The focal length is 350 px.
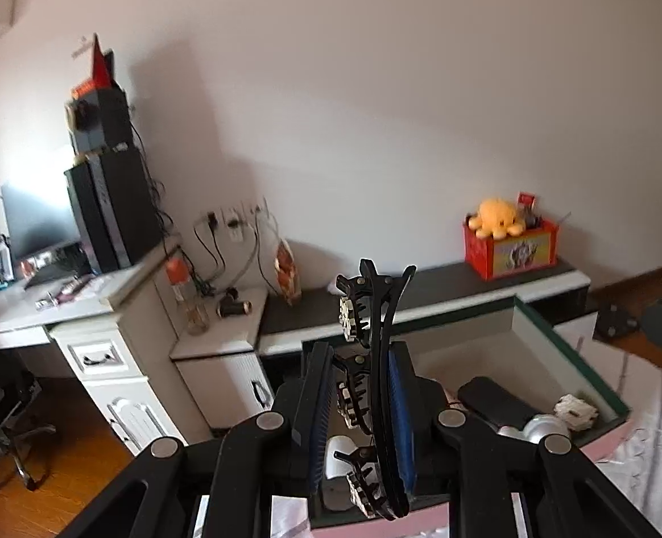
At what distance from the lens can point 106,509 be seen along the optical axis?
4.5 centimetres

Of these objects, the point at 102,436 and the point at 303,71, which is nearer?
the point at 303,71

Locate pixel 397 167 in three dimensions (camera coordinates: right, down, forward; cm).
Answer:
(23.6, -36.3, 120.2)

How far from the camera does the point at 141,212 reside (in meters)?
1.057

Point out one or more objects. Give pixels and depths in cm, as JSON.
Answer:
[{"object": "pink-sided open box", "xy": [562, 343], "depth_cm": 30.4}, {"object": "white desk", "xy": [97, 336], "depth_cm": 79.7}]

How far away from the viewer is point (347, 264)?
133.1 cm

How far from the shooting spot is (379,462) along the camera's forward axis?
0.092 meters

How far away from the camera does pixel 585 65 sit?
3.398ft

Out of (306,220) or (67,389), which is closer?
(306,220)

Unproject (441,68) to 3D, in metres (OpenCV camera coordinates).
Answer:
(0.389, -0.725, 1.071)

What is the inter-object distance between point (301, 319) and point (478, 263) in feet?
2.195

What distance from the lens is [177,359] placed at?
1022mm

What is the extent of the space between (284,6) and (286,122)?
1.462 feet

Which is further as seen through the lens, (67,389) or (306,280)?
(67,389)

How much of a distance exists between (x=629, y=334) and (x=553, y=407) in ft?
4.792

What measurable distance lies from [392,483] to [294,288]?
46.50 inches

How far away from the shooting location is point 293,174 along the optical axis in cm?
119.9

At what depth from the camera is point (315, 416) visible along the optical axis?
0.080m
